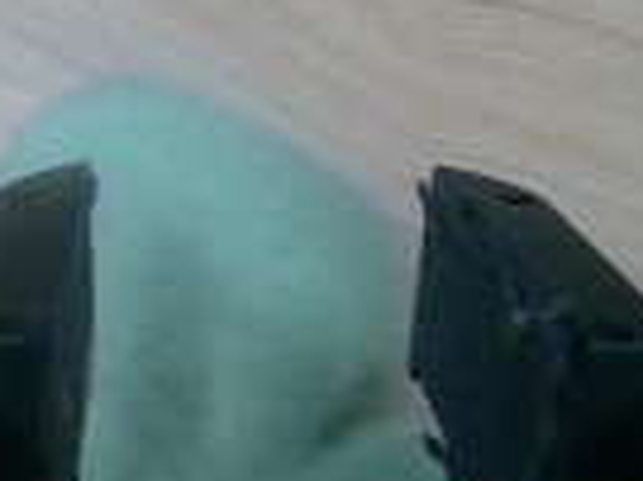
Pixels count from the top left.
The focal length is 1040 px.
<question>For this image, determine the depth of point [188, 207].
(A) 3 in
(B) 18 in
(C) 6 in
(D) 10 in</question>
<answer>C</answer>
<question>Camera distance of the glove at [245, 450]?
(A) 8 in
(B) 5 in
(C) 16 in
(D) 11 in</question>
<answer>B</answer>
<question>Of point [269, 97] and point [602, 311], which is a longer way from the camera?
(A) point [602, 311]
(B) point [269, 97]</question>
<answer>B</answer>
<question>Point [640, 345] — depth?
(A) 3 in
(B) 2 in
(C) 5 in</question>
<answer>A</answer>
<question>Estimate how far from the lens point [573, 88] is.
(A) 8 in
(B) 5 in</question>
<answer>A</answer>
